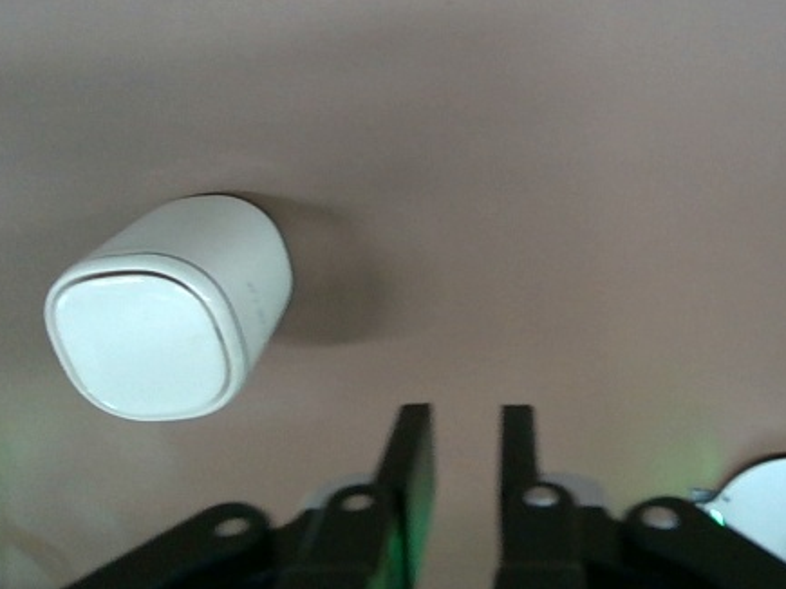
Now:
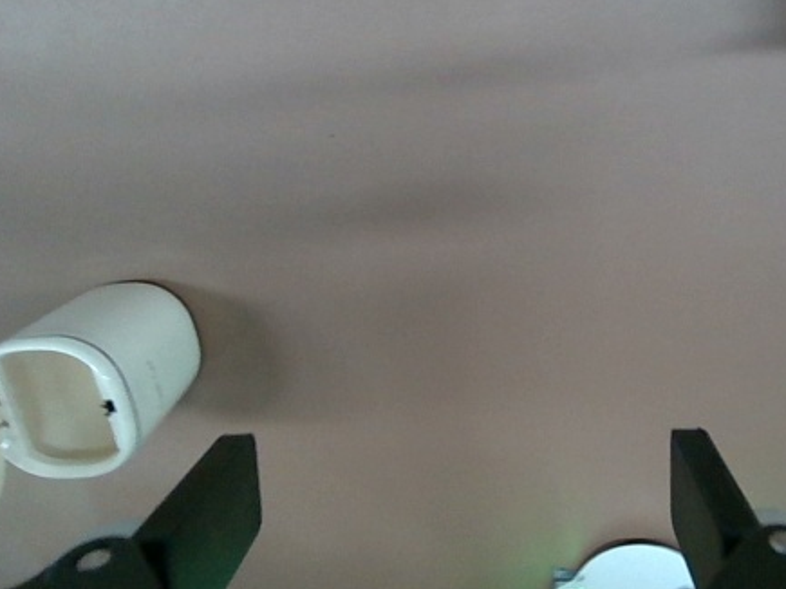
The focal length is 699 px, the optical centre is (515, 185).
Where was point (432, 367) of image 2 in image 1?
[564, 276]
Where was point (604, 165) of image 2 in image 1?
[780, 23]
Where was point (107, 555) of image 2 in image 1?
on the gripper
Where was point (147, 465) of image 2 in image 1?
[232, 404]
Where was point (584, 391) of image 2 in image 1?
[739, 293]
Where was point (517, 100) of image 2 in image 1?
out of view
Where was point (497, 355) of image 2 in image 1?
[641, 257]
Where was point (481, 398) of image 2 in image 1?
[620, 308]
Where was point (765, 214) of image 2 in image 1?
out of view
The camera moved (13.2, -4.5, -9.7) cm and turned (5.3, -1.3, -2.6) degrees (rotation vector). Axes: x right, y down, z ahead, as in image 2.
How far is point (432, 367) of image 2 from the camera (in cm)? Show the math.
In image 1: (564, 276)
Lens distortion: small
Without the rotation = (564, 276) rotated by (-5.3, 1.3, 2.6) degrees = (575, 346)
Disparity in x = 575 − 432 = 143 px
Pixels from centre = 575 − 515 = 60 px
Depth = (focal length × move right − pixels from centre × move ahead) / disparity = (699 × 13.2 − 60 × (-9.7)) / 143 = (9226.8 − (-582)) / 143 = 9808.8 / 143 = 68.6 cm
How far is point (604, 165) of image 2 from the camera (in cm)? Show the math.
In image 1: (780, 23)
Lens distortion: small
Without the rotation = (780, 23) rotated by (-5.3, 1.3, 2.6) degrees = (799, 101)
Disparity in x = 799 − 604 = 195 px
Pixels from centre = 799 − 515 = 284 px
Depth = (focal length × move right − pixels from centre × move ahead) / disparity = (699 × 13.2 − 284 × (-9.7)) / 195 = (9226.8 − (-2754.8)) / 195 = 11981.6 / 195 = 61.4 cm
